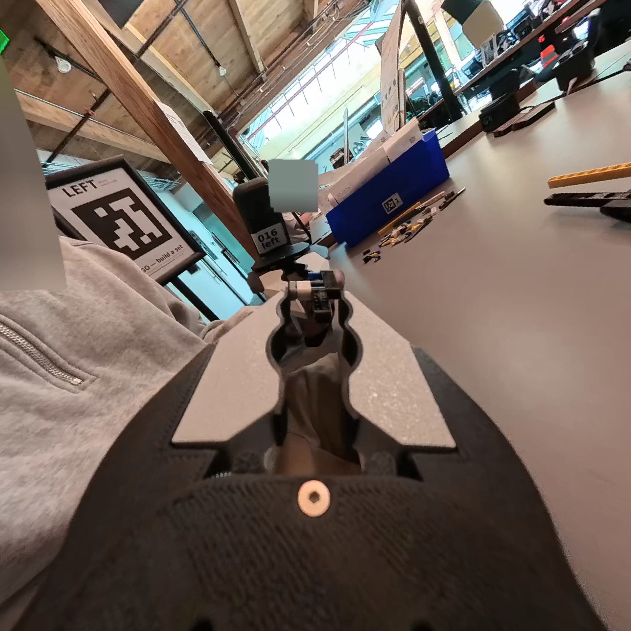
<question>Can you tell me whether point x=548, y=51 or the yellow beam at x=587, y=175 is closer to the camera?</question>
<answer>yellow beam at x=587, y=175</answer>
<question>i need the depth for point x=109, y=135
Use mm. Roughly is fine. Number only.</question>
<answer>3744</answer>
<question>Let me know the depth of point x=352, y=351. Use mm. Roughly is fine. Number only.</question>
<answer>103</answer>
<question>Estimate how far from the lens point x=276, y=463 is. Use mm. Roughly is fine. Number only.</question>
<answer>249</answer>
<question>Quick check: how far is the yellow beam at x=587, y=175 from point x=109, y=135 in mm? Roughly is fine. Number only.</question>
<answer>5307</answer>
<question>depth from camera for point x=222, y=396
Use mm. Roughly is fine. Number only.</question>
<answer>75</answer>
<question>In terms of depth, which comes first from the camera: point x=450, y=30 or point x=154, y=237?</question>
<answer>point x=154, y=237</answer>
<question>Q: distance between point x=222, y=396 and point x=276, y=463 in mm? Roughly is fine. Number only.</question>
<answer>210</answer>
